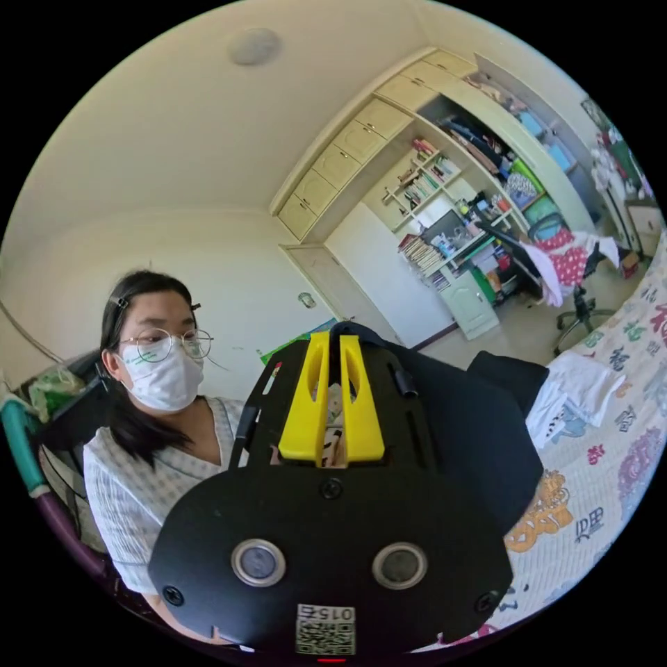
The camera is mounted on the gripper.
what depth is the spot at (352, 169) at I'd estimate 1.67 m.
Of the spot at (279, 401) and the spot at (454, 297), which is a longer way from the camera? The spot at (454, 297), by depth.
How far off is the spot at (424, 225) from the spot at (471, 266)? Roughly 0.73 m in a straight line.
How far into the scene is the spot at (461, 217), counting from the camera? Its depth is about 1.60 m.
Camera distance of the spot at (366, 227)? That's 2.27 m.
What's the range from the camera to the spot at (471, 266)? It's roughly 1.58 m from the lens.
